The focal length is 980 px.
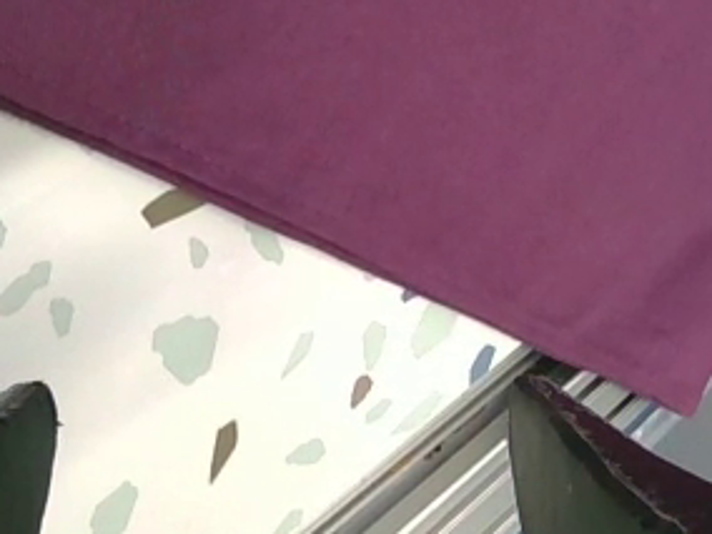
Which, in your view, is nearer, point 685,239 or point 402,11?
point 402,11

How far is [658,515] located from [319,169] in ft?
0.519

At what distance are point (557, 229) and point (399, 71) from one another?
0.361ft

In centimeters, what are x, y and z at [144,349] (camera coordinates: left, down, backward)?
(4.9, 1.9, -22.7)

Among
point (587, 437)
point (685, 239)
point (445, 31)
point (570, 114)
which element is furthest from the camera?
point (685, 239)

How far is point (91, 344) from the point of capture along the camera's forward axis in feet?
0.708

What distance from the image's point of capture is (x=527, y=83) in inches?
11.35

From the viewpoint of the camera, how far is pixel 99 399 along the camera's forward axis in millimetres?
224

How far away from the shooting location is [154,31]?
0.627ft

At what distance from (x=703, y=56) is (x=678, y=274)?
101 millimetres

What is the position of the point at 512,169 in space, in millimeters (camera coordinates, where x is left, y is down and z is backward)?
(-48, -30, -300)

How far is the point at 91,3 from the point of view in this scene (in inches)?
7.04

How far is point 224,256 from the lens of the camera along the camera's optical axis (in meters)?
0.233

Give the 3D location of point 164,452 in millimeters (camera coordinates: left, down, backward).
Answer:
(48, 46, -246)

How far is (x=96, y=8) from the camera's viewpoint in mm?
180

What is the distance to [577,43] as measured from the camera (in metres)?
0.299

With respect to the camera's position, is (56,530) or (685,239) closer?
(56,530)

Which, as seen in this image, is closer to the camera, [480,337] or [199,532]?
[199,532]

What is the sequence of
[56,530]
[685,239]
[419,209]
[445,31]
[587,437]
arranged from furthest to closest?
[685,239] > [419,209] > [445,31] > [56,530] > [587,437]

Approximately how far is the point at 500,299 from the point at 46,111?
7.16 inches

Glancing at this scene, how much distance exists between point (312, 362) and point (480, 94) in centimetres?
8.9

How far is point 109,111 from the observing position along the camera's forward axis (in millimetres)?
190

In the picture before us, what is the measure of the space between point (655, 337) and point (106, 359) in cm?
27.4
